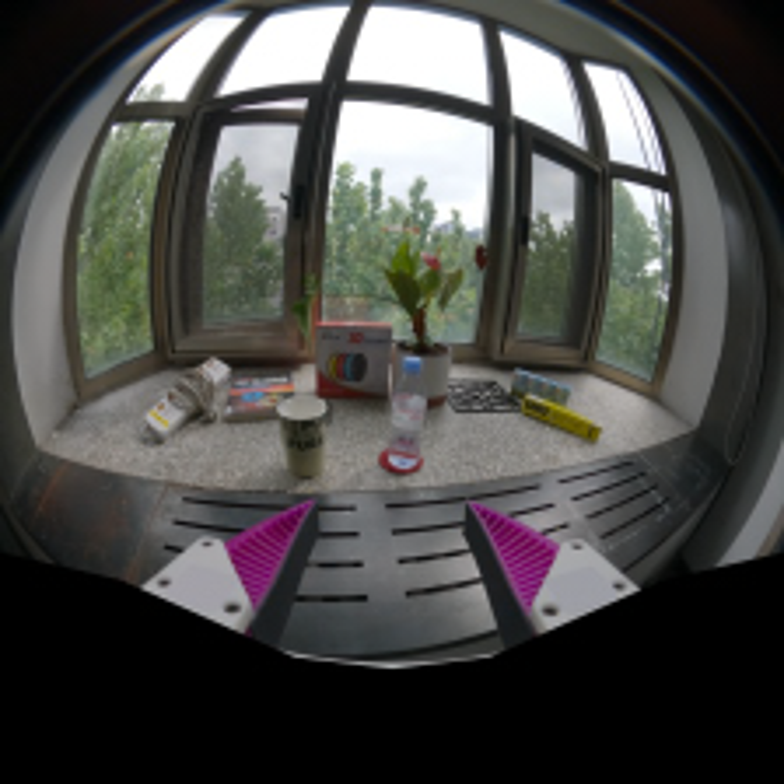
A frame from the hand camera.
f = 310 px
The real-world width of the small box seen at 351,358 is close to 204 millimeters.
In the real scene, the white pot seen at 435,365 and the small box seen at 351,358 are separated by 230 millimeters, point to point.
